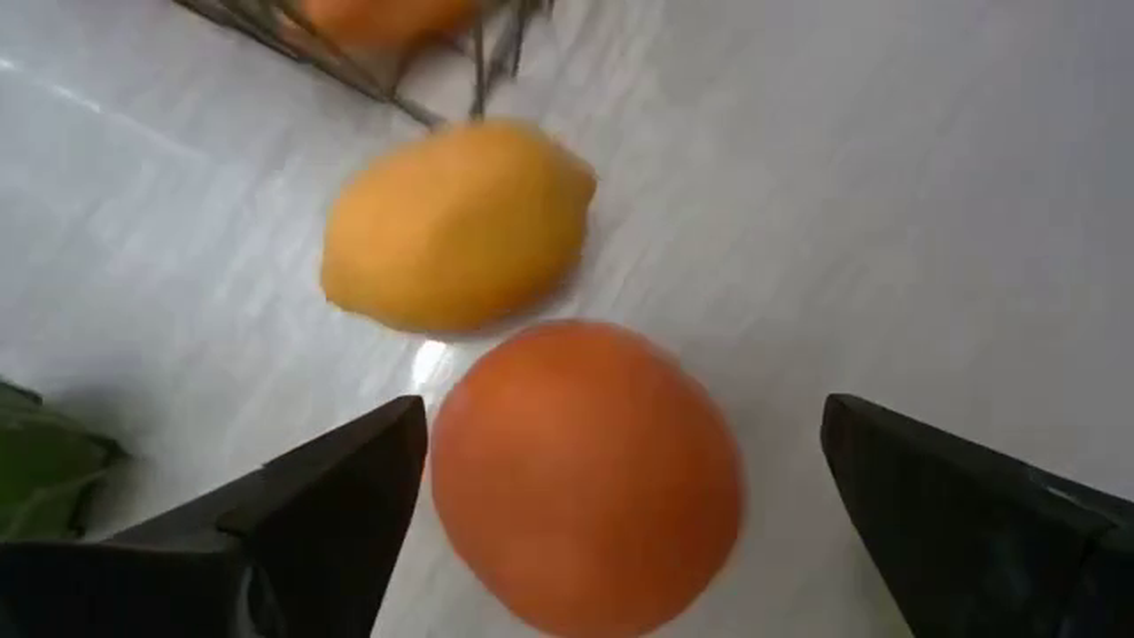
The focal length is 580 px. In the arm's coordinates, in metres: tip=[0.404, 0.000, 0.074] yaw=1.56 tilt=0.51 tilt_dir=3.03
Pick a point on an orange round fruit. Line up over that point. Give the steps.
Orange round fruit: pixel (585, 468)
Spot straight below the gripper: (617, 423)
Error right in the picture ≈ -0.007 m
Error up in the picture ≈ -0.009 m
Picture right, in the arm's axes = (cos(yaw), sin(yaw)) = (cos(1.56), sin(1.56)) = (0.011, 1.000)
Picture up, in the arm's axes = (-sin(yaw), cos(yaw)) = (-1.000, 0.011)
Move = error right * picture right + error up * picture up = -0.007 * (0.011, 1.000) + (-0.009) * (-1.000, 0.011) = (0.009, -0.007) m
New position = tip + move = (0.404, 0.000) + (0.009, -0.007) = (0.413, -0.007) m
Length of the move = sqrt(0.009^2 + (-0.007)^2) = 0.011 m
Lined up before moving (within 0.02 m)? 0.011 < 0.02, so yes
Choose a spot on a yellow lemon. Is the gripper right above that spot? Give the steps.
Yellow lemon: pixel (458, 220)
Spot straight below the gripper: (617, 423)
Error right in the picture ≈ -0.037 m
Error up in the picture ≈ 0.050 m
Picture right, in the arm's axes = (cos(yaw), sin(yaw)) = (cos(1.56), sin(1.56)) = (0.011, 1.000)
Picture up, in the arm's axes = (-sin(yaw), cos(yaw)) = (-1.000, 0.011)
Move = error right * picture right + error up * picture up = -0.037 * (0.011, 1.000) + 0.050 * (-1.000, 0.011) = (-0.050, -0.036) m
New position = tip + move = (0.404, 0.000) + (-0.050, -0.036) = (0.354, -0.036) m
Length of the move = sqrt((-0.050)^2 + (-0.036)^2) = 0.062 m
Lined up (within 0.02 m)? 0.062 >= 0.02, so no
